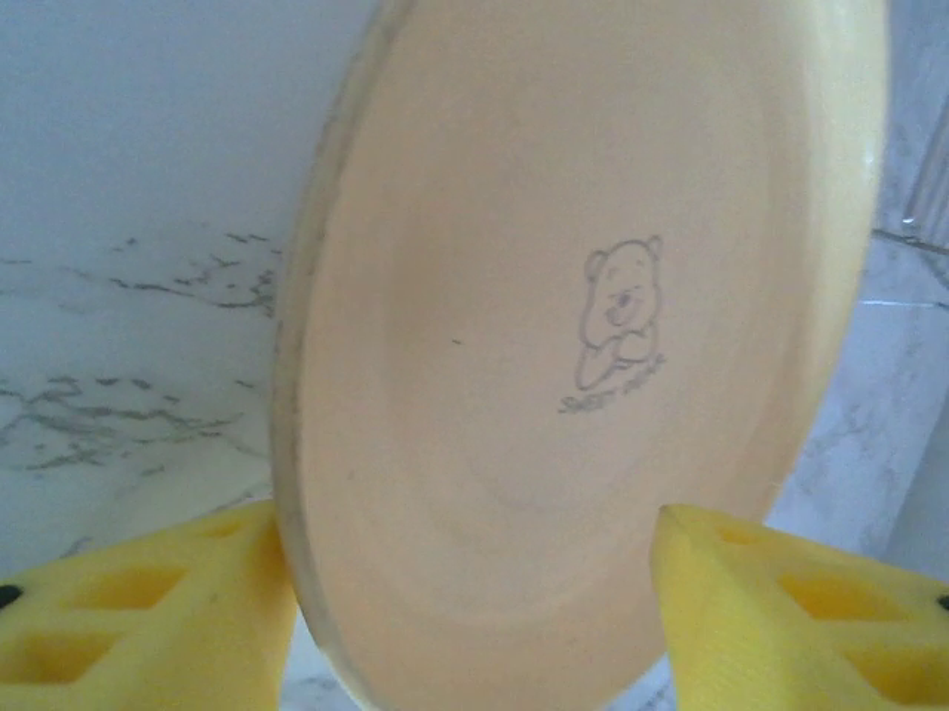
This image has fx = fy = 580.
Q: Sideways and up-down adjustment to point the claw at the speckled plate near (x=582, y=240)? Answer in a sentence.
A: Move 2.2 cm to the right and 3.1 cm up to align with the speckled plate.
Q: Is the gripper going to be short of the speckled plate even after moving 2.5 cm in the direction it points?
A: yes
